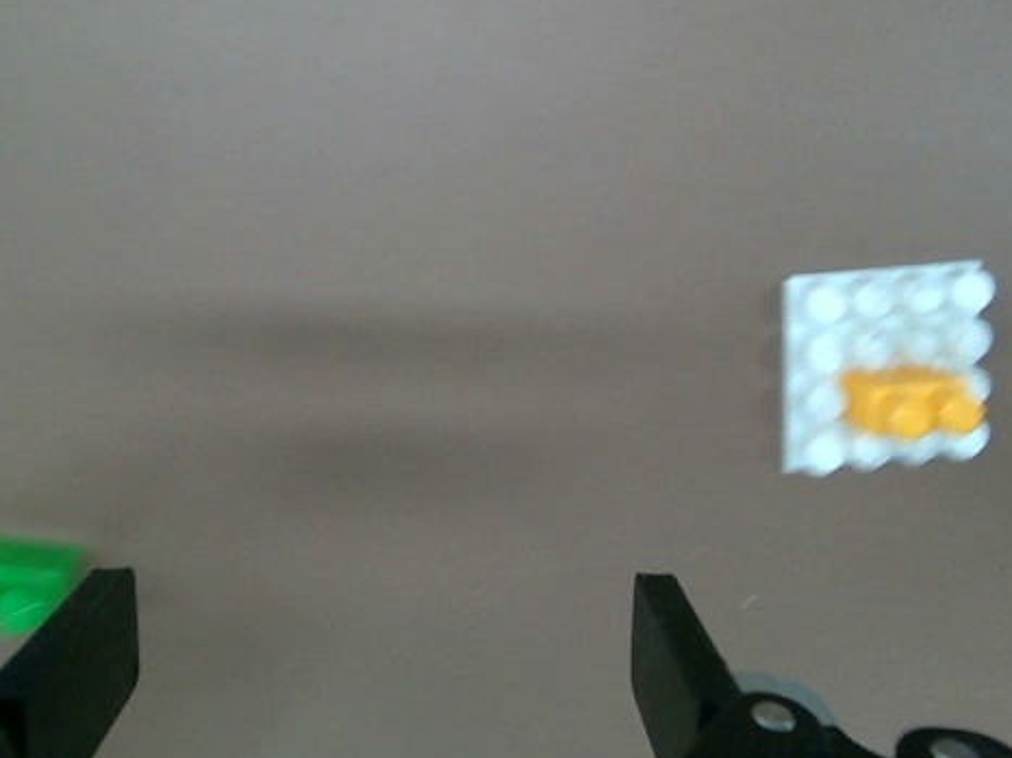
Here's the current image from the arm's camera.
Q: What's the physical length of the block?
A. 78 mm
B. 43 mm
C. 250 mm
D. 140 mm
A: A
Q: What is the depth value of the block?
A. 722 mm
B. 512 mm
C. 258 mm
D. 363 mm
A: B
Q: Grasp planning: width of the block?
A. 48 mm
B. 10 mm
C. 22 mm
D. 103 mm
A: A
